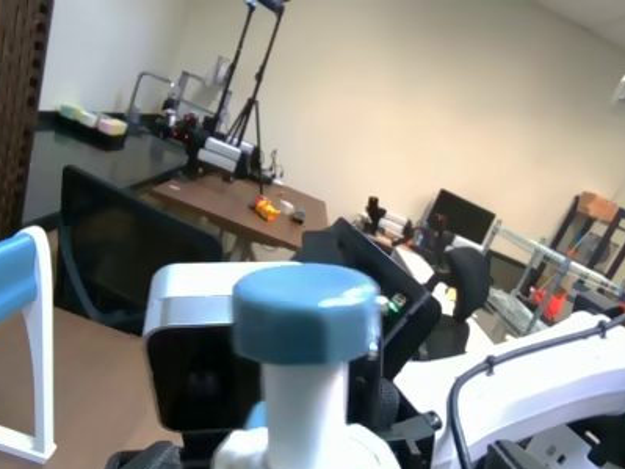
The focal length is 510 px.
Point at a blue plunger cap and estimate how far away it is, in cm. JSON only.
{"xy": [304, 305], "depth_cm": 6.0}
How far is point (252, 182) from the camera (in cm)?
299.0
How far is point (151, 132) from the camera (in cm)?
294.8
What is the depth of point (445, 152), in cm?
380.5
